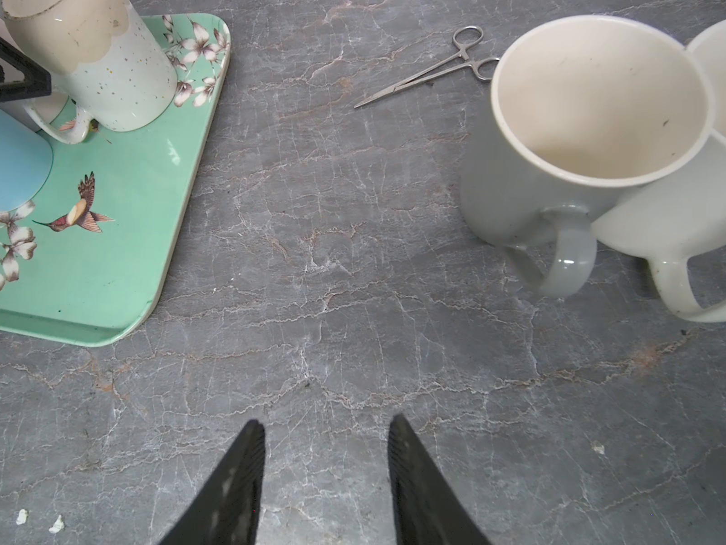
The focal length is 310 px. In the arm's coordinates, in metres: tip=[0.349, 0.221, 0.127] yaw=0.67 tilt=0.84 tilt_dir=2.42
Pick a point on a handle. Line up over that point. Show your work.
Handle: pixel (557, 282)
Going straight down, the gripper lands at: (355, 407)
Offset right in the picture ≈ 0.095 m
Offset up in the picture ≈ 0.051 m
Picture right, in the arm's axes = (cos(yaw), sin(yaw)) = (cos(0.67), sin(0.67)) = (0.784, 0.621)
Picture up, in the arm's axes = (-sin(yaw), cos(yaw)) = (-0.621, 0.784)
Move = offset right × picture right + offset up × picture up = 0.095 × (0.784, 0.621) + 0.051 × (-0.621, 0.784) = (0.043, 0.099) m
Target = tip + move = (0.349, 0.221) + (0.043, 0.099) = (0.392, 0.320) m
Length of the move = √(0.043² + 0.099²) = 0.108 m
Lined up to begin with (within 0.02 m)? 0.108 ≥ 0.02, so no
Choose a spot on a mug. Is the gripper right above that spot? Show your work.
Mug: pixel (600, 118)
Going straight down, the gripper lands at: (355, 407)
Offset right in the picture ≈ 0.142 m
Offset up in the picture ≈ 0.137 m
Picture right, in the arm's axes = (cos(yaw), sin(yaw)) = (cos(0.67), sin(0.67)) = (0.784, 0.621)
Picture up, in the arm's axes = (-sin(yaw), cos(yaw)) = (-0.621, 0.784)
Move = offset right × picture right + offset up × picture up = 0.142 × (0.784, 0.621) + 0.137 × (-0.621, 0.784) = (0.026, 0.196) m
Target = tip + move = (0.349, 0.221) + (0.026, 0.196) = (0.375, 0.417) m
Length of the move = √(0.026² + 0.196²) = 0.198 m
Lined up (within 0.02 m)? 0.198 ≥ 0.02, so no
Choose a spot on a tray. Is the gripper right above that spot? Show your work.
Tray: pixel (1, 271)
Going straight down, the gripper lands at: (355, 407)
Offset right in the picture ≈ -0.310 m
Offset up in the picture ≈ 0.104 m
Picture right, in the arm's axes = (cos(yaw), sin(yaw)) = (cos(0.67), sin(0.67)) = (0.784, 0.621)
Picture up, in the arm's axes = (-sin(yaw), cos(yaw)) = (-0.621, 0.784)
Move = offset right × picture right + offset up × picture up = -0.310 × (0.784, 0.621) + 0.104 × (-0.621, 0.784) = (-0.308, -0.111) m
Target = tip + move = (0.349, 0.221) + (-0.308, -0.111) = (0.041, 0.110) m
Length of the move = √((-0.308)² + (-0.111)²) = 0.327 m
Lined up (within 0.02 m)? 0.327 ≥ 0.02, so no
